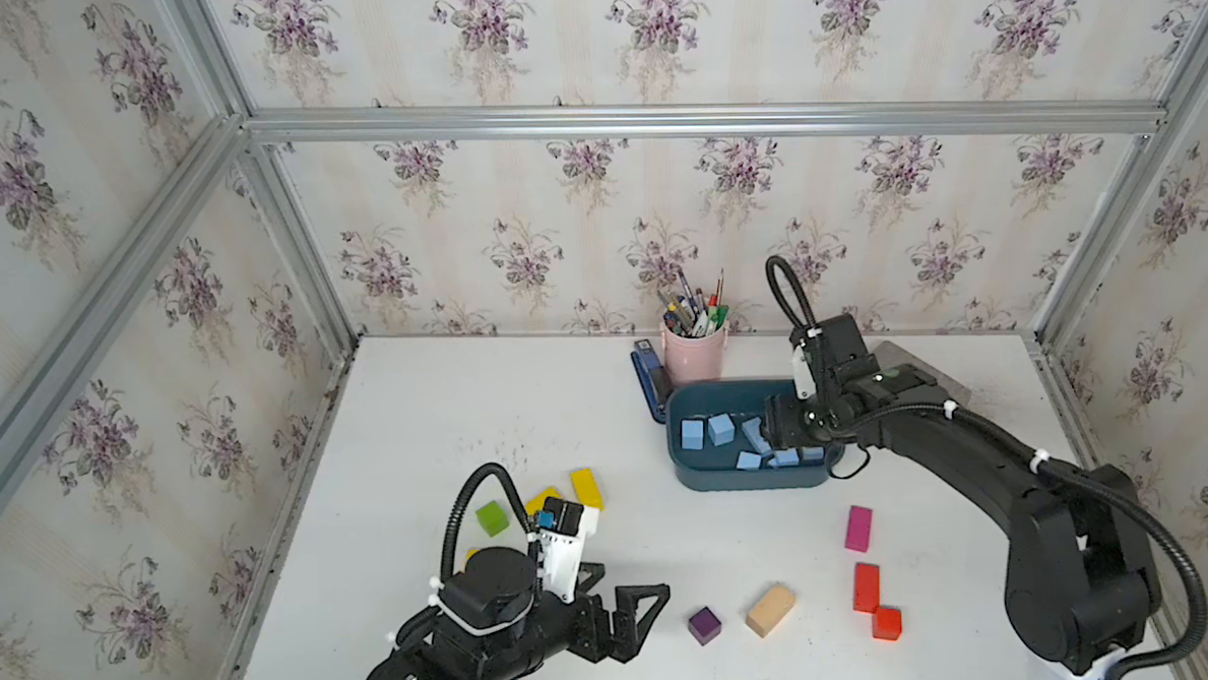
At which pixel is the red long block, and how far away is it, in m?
(866, 574), 0.959 m
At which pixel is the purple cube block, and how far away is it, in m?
(703, 624), 0.890 m
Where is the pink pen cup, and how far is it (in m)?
(686, 360), 1.132 m
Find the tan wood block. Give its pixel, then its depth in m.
(779, 598), 0.919 m
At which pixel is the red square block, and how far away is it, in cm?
(887, 622), 90.2 cm
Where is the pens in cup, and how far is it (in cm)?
(692, 316), 112.5 cm
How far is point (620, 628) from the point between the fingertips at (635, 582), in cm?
10.1
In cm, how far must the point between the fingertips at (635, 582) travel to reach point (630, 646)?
10.3
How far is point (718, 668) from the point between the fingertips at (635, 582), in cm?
19.3
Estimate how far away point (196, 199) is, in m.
0.83
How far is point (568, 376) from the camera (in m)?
1.17
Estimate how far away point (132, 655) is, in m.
0.79
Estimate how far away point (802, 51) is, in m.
0.94
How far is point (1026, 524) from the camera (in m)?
0.52
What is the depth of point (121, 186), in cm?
76.8
